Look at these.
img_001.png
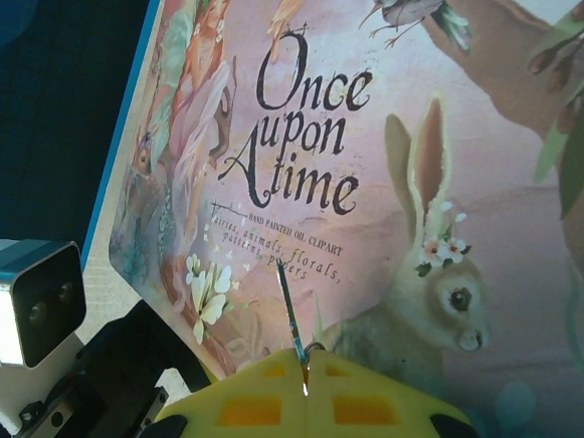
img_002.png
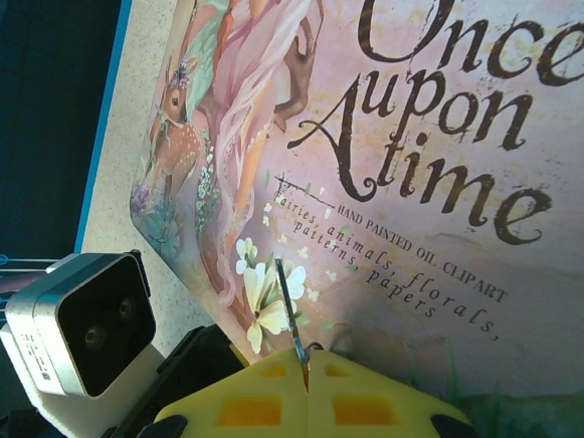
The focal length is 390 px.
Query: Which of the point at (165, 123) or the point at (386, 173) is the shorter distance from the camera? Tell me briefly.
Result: Pretty sure it's the point at (386, 173).
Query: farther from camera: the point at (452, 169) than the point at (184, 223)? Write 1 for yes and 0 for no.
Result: 0
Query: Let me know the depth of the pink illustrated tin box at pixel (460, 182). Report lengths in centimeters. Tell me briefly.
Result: Roughly 7.8 cm from the viewpoint.
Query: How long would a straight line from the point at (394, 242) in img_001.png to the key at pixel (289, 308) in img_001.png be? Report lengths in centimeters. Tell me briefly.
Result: Around 3.7 cm, point to point.
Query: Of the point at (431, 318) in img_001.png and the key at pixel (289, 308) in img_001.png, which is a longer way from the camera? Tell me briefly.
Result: That would be the key at pixel (289, 308) in img_001.png.
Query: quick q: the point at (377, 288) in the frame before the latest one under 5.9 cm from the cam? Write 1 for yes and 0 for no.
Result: 0
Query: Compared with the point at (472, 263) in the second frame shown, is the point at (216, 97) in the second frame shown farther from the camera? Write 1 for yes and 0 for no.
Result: 1
